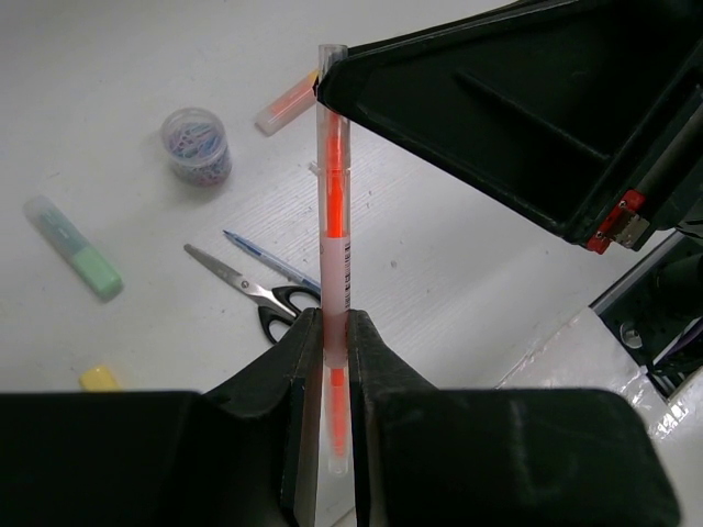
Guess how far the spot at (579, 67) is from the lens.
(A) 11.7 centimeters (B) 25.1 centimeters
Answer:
A
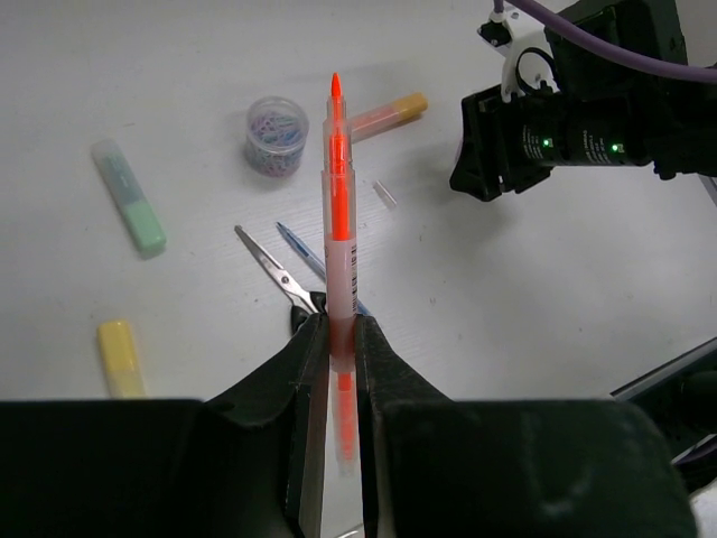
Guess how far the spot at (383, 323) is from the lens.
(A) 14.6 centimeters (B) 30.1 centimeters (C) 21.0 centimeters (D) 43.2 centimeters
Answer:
D
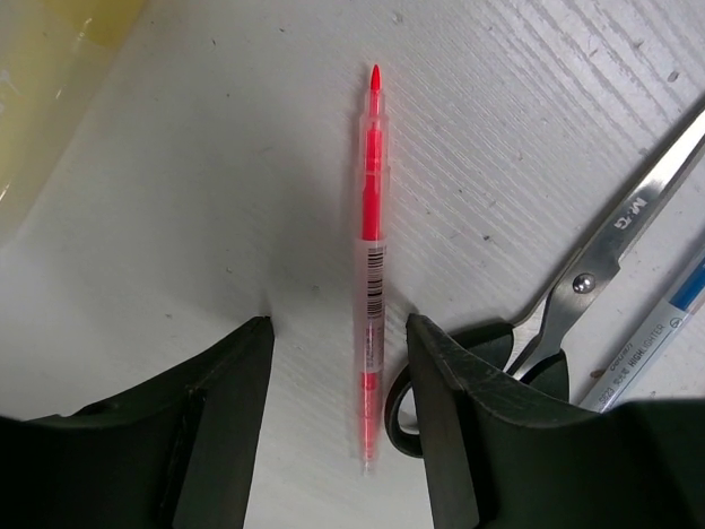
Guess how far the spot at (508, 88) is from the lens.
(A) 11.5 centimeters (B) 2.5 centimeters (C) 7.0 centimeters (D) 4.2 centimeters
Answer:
A
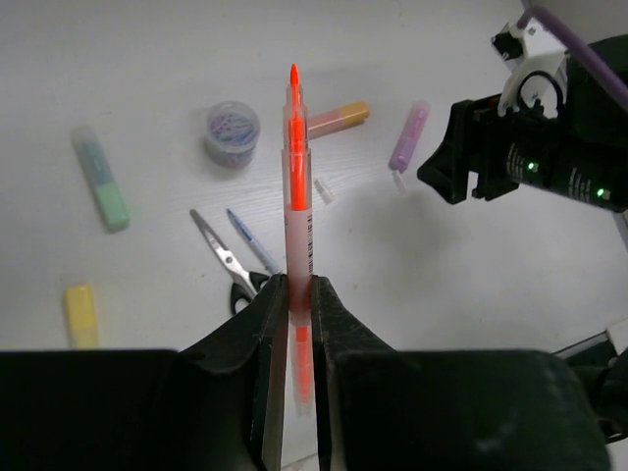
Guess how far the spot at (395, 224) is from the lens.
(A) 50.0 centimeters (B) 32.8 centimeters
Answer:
A
